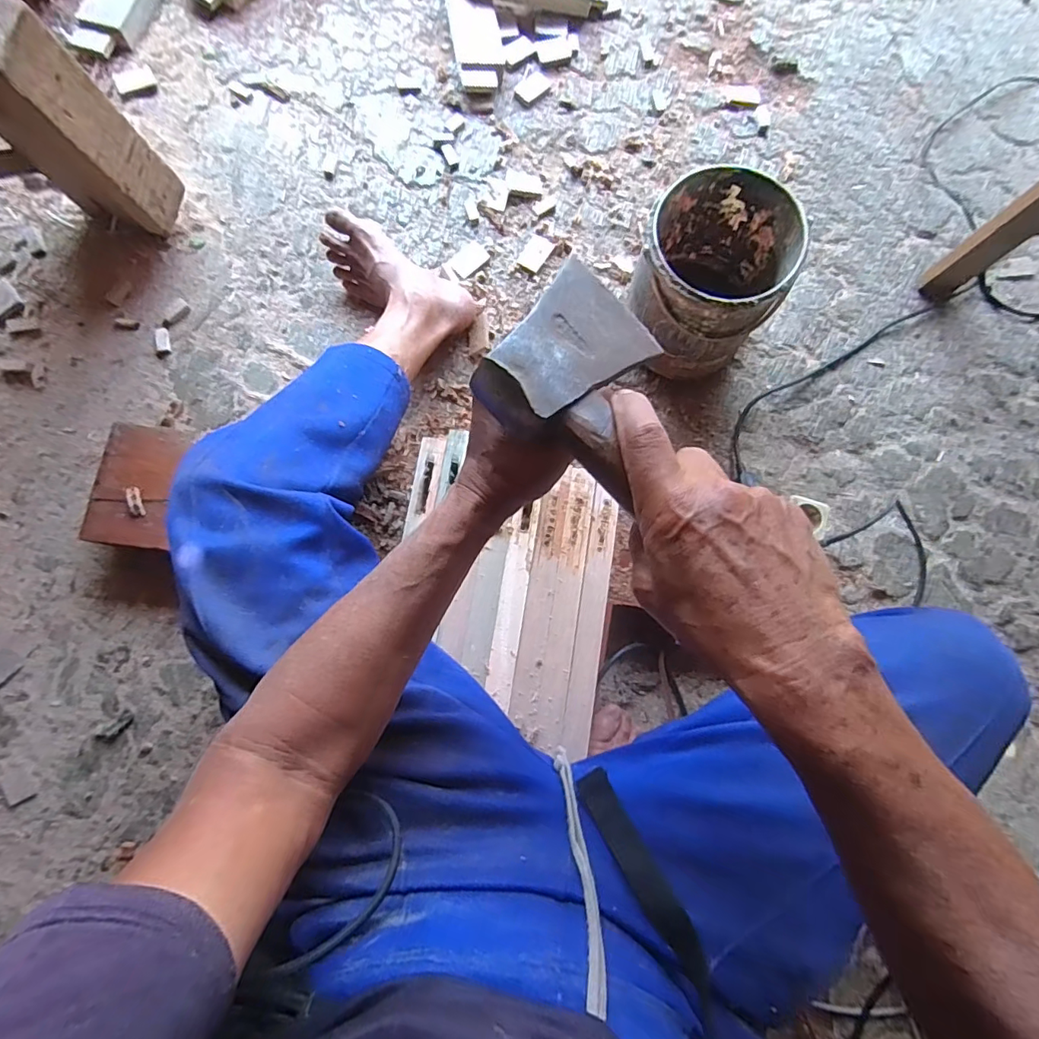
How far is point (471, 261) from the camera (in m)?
0.760
